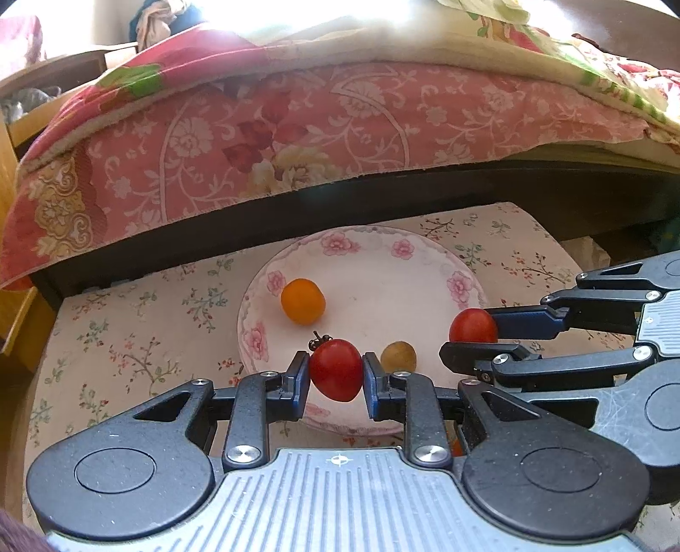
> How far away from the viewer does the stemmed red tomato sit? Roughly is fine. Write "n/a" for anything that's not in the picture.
5 inches.
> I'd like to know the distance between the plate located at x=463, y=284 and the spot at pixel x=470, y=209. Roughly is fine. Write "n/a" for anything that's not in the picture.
6 inches.
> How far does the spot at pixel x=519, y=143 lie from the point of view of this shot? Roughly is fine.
12 inches.
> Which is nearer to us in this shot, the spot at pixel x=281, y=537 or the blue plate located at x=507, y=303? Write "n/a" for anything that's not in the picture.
n/a
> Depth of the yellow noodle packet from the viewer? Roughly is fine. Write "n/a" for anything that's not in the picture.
n/a
